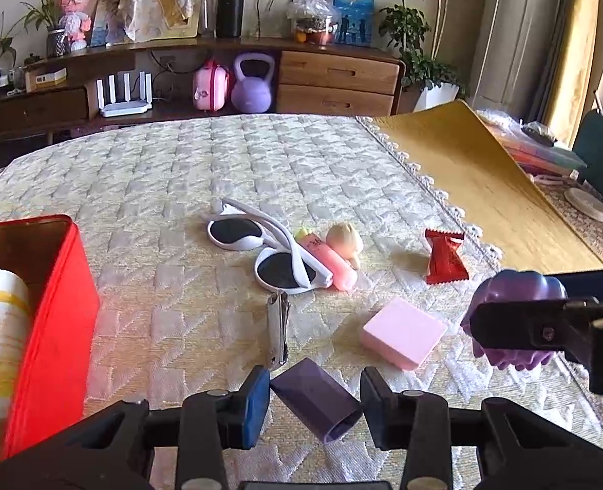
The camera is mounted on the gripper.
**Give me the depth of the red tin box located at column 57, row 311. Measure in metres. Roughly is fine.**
approximately 0.16 metres

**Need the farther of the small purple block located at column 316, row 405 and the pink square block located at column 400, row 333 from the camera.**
the pink square block

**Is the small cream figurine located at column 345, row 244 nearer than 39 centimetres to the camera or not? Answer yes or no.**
yes

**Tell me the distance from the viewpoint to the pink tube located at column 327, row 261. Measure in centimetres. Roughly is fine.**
approximately 26 centimetres

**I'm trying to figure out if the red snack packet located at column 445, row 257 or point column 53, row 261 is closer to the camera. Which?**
point column 53, row 261

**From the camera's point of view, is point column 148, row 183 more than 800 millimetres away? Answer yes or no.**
no

